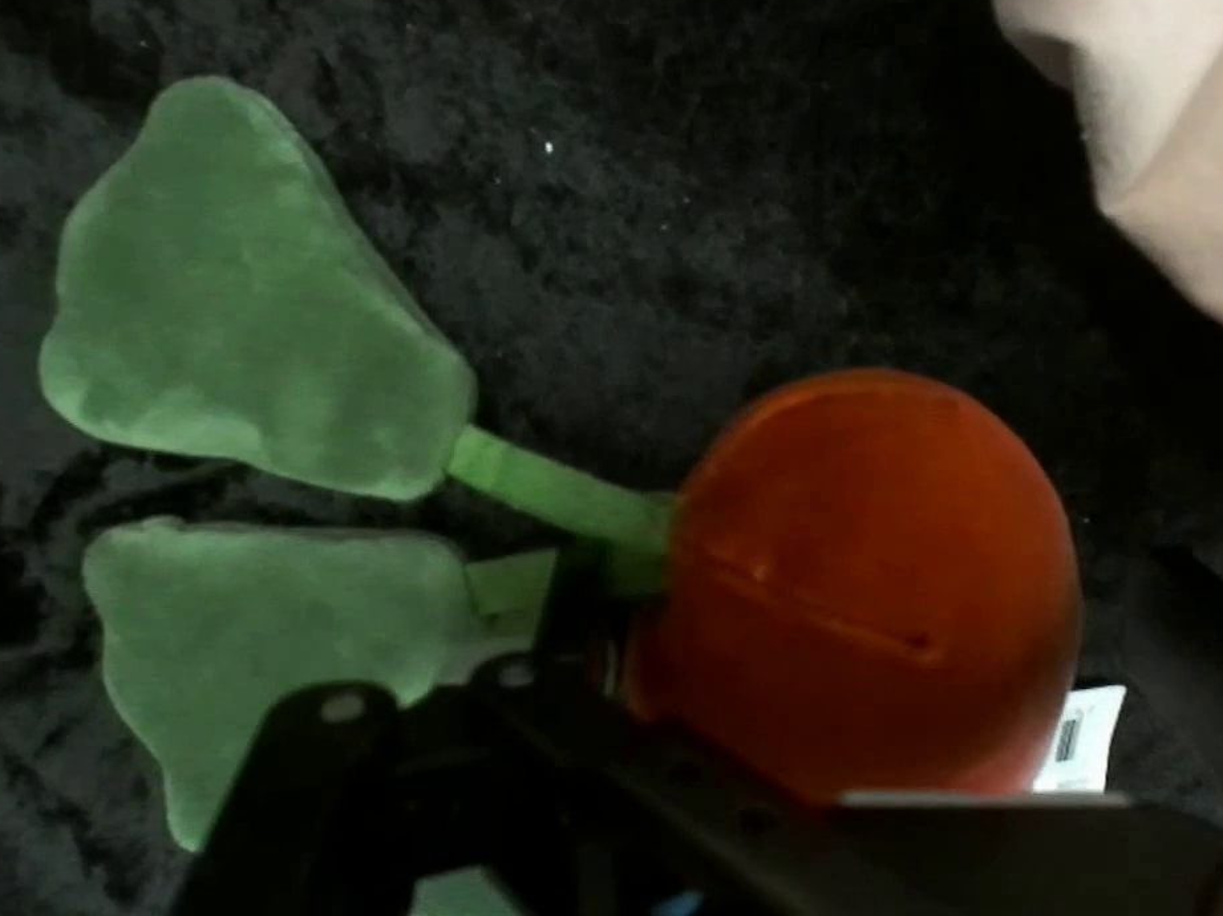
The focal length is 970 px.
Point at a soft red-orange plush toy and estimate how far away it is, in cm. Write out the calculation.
Position in the image: (857, 645)
Edges: (673, 523), (1074, 660)
Size in the image = sqrt((1074 - 673)^2 + (660 - 523)^2) = 424 px
Real size: about 6.4 cm
Depth = focal length * real size / size in the image = 970 * 6.4 / 424 = 14.6 cm
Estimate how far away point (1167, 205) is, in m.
0.146
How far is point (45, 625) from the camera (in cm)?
19.3
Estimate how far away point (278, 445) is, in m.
0.174
